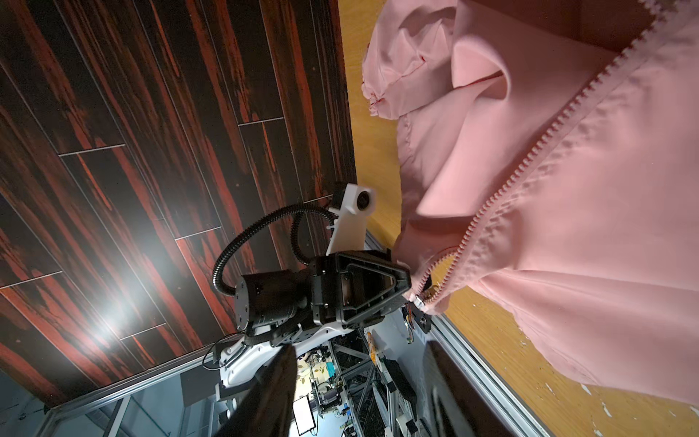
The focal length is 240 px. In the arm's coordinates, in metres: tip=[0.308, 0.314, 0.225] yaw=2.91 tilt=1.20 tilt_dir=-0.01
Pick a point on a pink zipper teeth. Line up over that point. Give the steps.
Pink zipper teeth: at (513, 181)
Going straight down, the gripper lands at: (576, 256)
Gap right in the picture: about -0.035 m
Gap up in the picture: about 0.030 m
Picture right, in the arm's axes = (cos(yaw), sin(yaw)) = (cos(2.91), sin(2.91)) = (-0.973, 0.230)
Picture up, in the arm's axes = (-sin(yaw), cos(yaw)) = (-0.230, -0.973)
Move = gap right * picture right + gap up * picture up = -0.035 * (-0.973, 0.230) + 0.030 * (-0.230, -0.973) = (0.027, -0.037) m
Target = tip + move = (0.308, 0.314) + (0.027, -0.037) = (0.335, 0.277) m
Length of the move = sqrt(0.027^2 + (-0.037)^2) = 0.046 m
Lined up before moving (within 0.02 m)? 0.046 >= 0.02, so no
